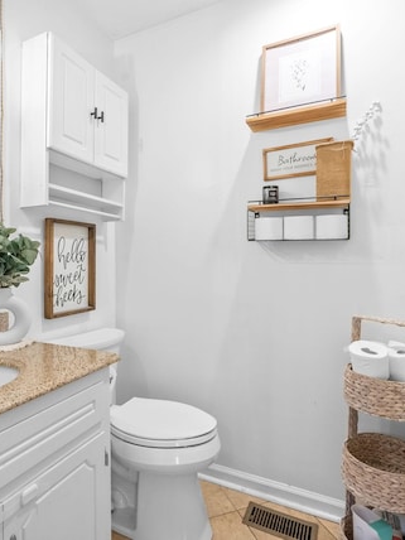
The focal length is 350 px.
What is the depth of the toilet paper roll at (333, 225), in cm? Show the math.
Edges: (314, 228), (348, 228)
Real span ≈ 14.7 cm
Span in the image = 348 - 314 = 34 px
Distance = focal length * real span / span in the image = 350 * 14.7 / 34 = 151.3 cm
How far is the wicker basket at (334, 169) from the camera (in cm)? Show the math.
Edges: (335, 141), (333, 199)
Real span ≈ 25.0 cm
Span in the image = sqrt((335 - 333)^2 + (199 - 141)^2) = 58 px
Distance = focal length * real span / span in the image = 350 * 25.0 / 58 = 150.9 cm
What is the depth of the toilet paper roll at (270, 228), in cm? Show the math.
Edges: (254, 228), (283, 228)
Real span ≈ 13.4 cm
Span in the image = 283 - 254 = 29 px
Distance = focal length * real span / span in the image = 350 * 13.4 / 29 = 161.7 cm
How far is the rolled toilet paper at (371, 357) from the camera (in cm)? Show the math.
Edges: (349, 359), (388, 359)
Real span ≈ 14.4 cm
Span in the image = 388 - 349 = 39 px
Distance = focal length * real span / span in the image = 350 * 14.4 / 39 = 129.2 cm
